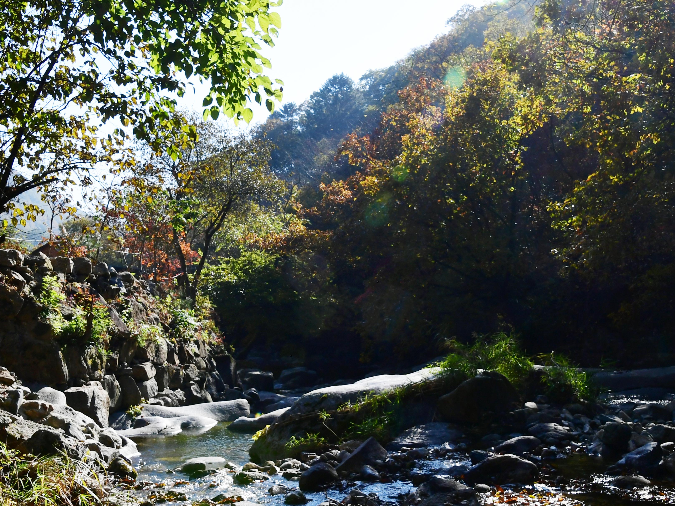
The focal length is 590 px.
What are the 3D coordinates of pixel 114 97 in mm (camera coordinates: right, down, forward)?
(-2215, -1545, 5903)

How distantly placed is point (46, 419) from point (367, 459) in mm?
4045

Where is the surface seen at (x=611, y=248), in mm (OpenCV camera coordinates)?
(5474, -97, 11572)

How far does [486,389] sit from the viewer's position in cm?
872

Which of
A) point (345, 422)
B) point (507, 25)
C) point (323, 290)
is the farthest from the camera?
point (507, 25)

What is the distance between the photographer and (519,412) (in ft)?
28.0

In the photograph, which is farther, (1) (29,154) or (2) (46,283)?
(2) (46,283)

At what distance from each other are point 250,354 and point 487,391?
19391 mm

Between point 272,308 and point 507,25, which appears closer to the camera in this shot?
point 272,308

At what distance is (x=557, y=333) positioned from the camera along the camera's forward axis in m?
18.1

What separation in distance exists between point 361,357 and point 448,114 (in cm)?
955

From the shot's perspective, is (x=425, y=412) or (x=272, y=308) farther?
(x=272, y=308)

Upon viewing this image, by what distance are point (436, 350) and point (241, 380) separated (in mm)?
6826

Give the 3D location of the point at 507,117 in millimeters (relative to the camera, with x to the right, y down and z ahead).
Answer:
(5612, -4460, 19227)

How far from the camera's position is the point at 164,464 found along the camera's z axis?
7.94 meters

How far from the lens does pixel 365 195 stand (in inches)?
844

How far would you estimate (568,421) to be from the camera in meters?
8.43

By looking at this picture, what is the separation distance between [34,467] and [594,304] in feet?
53.7

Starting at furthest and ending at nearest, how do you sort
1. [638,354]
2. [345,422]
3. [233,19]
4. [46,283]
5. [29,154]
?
[638,354] > [46,283] > [345,422] > [29,154] > [233,19]

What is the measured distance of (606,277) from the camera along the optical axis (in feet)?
45.1

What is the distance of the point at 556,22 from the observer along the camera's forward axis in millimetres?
12840

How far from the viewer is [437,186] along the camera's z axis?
753 inches

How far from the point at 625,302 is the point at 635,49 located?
7599 millimetres
